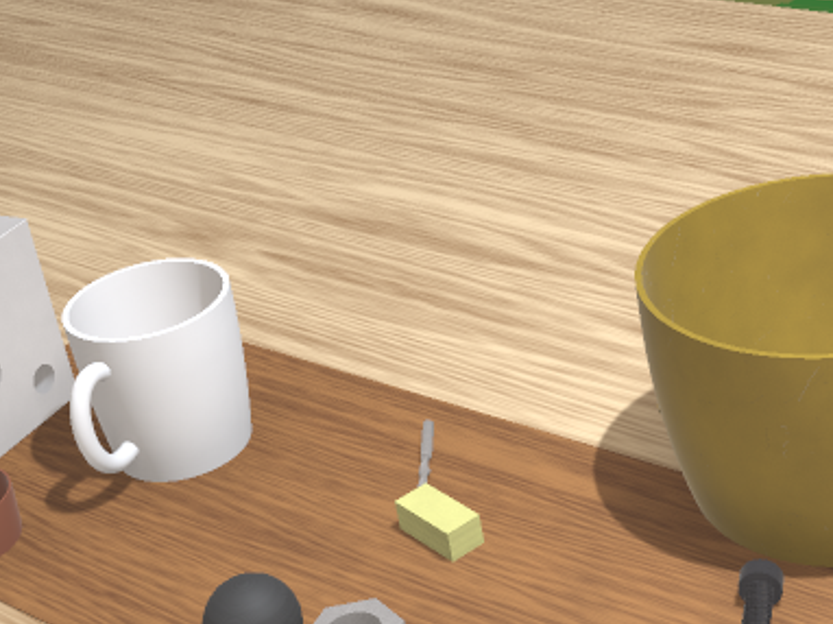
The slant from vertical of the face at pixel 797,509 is 10°.
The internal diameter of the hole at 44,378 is 0.017 metres.
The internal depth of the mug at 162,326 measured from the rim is 0.083 metres.
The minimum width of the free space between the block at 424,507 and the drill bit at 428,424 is 0.006 metres.
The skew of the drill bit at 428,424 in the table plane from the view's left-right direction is 87°.
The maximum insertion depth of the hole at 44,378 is 0.011 metres.
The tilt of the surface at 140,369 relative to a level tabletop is 88°.
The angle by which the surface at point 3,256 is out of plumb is 0°.
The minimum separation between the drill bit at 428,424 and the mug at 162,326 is 0.093 metres.
